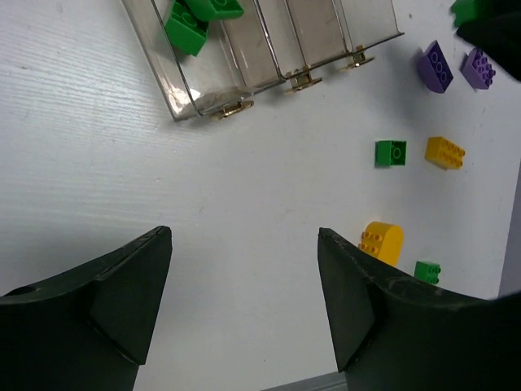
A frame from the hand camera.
Which side of the yellow-orange rectangular lego @ (442, 152), right or left in the camera view, faces away from the green studded plastic brick @ (187, 32)?
Right.

To bring the camera into contact with one of the green lego @ (389, 154) or the green studded plastic brick @ (187, 32), which needs less travel?
The green studded plastic brick.

Shifting the gripper to the camera's right: is that moving closer to the yellow-orange rectangular lego @ (442, 152)?
Yes.

If I tell someone standing where the camera is to look left of the green studded plastic brick @ (187, 32) to find the green lego @ (389, 154), is that correct advice?
No.

To measure how far the green lego @ (389, 154) is from the gripper, holding the tape's zero end at the gripper, which way would the tape run as seen from the camera, left or right?
Right.

